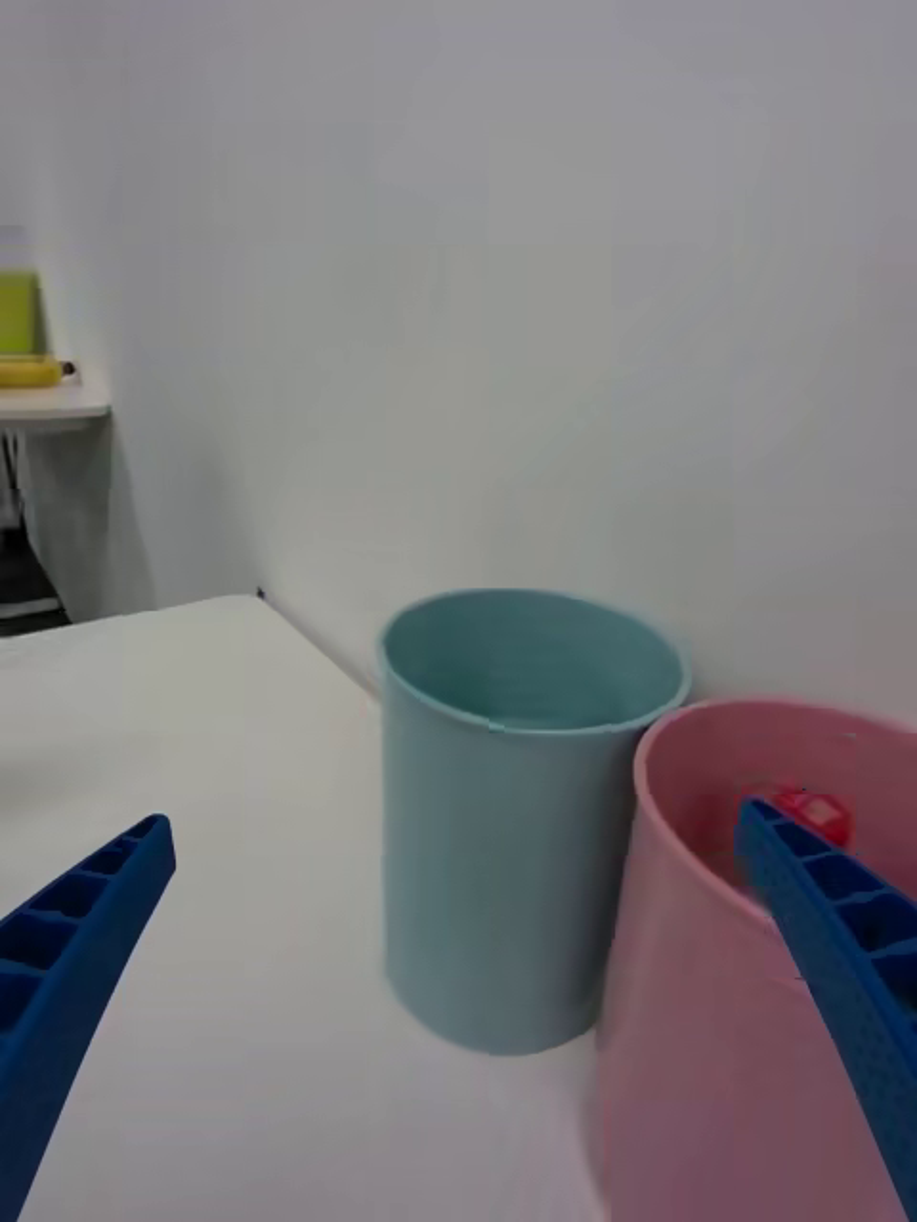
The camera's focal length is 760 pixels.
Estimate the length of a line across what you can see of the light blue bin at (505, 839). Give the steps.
Real span ~ 26.6 cm
Edge pixels: (431, 1030), (555, 595)
Span in pixels = sqrt((555 - 431)**2 + (1030 - 595)**2) = 452 px
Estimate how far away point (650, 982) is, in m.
0.296
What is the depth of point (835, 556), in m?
0.361
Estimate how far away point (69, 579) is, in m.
2.366
